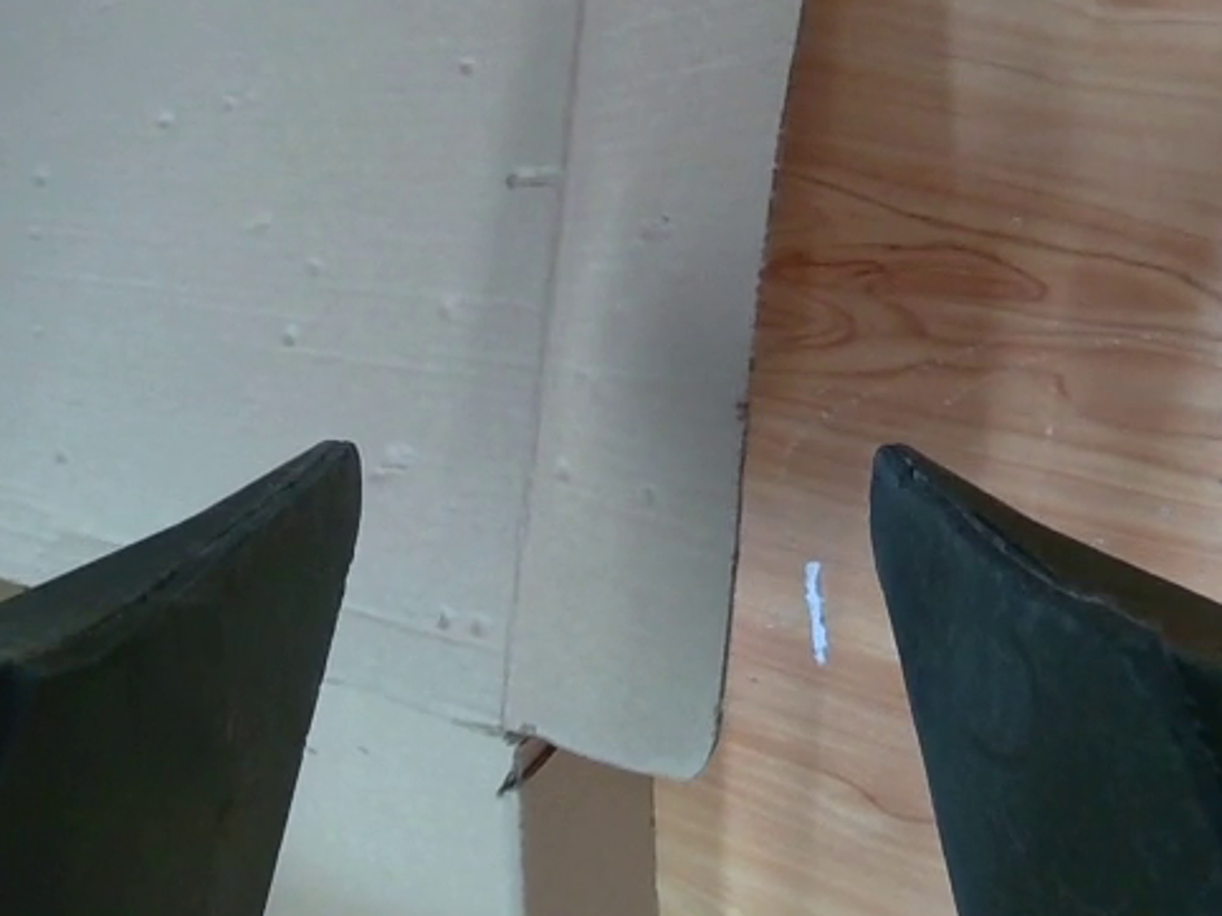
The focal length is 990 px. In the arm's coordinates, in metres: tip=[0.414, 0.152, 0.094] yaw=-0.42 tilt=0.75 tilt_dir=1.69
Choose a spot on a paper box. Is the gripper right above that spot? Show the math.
Paper box: at (292, 89)
Spot straight below the gripper: (666, 403)
Offset right in the picture ≈ -0.107 m
Offset up in the picture ≈ 0.055 m
Picture right, in the arm's axes = (cos(yaw), sin(yaw)) = (cos(-0.42), sin(-0.42)) = (0.913, -0.408)
Picture up, in the arm's axes = (-sin(yaw), cos(yaw)) = (0.408, 0.913)
Move = offset right × picture right + offset up × picture up = -0.107 × (0.913, -0.408) + 0.055 × (0.408, 0.913) = (-0.075, 0.094) m
Target = tip + move = (0.414, 0.152) + (-0.075, 0.094) = (0.339, 0.246) m
Length of the move = √((-0.075)² + 0.094²) = 0.120 m
Lined up (within 0.02 m)? 0.120 ≥ 0.02, so no
